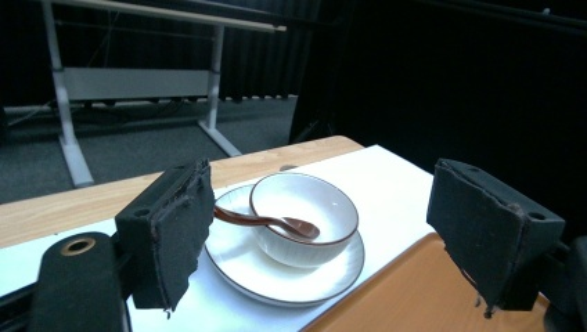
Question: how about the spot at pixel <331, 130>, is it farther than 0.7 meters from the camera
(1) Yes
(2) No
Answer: 1

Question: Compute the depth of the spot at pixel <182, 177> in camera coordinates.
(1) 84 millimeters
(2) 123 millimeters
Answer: 1

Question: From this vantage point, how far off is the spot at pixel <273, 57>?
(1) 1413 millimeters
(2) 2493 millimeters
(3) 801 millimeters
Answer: 2

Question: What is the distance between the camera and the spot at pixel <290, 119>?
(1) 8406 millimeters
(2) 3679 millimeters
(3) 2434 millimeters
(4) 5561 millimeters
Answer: 3

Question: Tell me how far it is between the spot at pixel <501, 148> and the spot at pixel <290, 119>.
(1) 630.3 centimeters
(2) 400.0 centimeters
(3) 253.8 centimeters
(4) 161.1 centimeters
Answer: 4

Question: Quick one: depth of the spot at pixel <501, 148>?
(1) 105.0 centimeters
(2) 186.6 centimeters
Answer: 1

